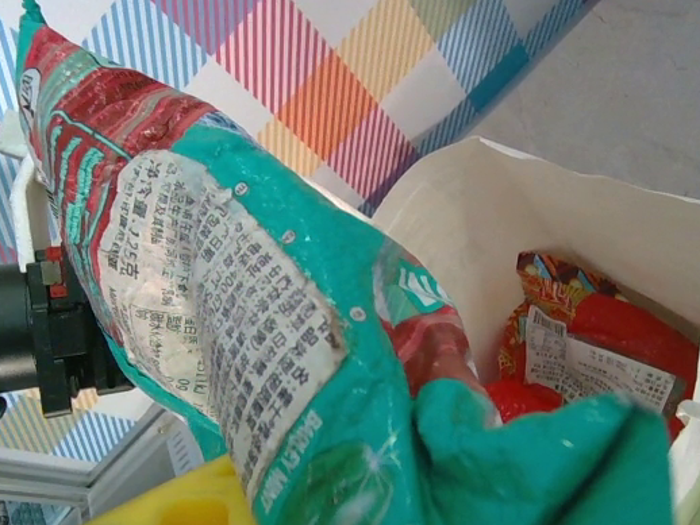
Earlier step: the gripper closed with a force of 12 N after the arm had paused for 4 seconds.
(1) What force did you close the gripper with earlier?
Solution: 12 N
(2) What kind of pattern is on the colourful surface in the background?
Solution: It has a multicoloured checked pattern with striped diamonds on white.
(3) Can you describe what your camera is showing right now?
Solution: A teal and red packet with printed labels is held up close to the camera, with a white container holding a red packet behind it and a colourful checked surface in the background.
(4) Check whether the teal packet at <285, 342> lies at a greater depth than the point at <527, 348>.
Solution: No
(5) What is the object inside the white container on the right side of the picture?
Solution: A red packet with a white label
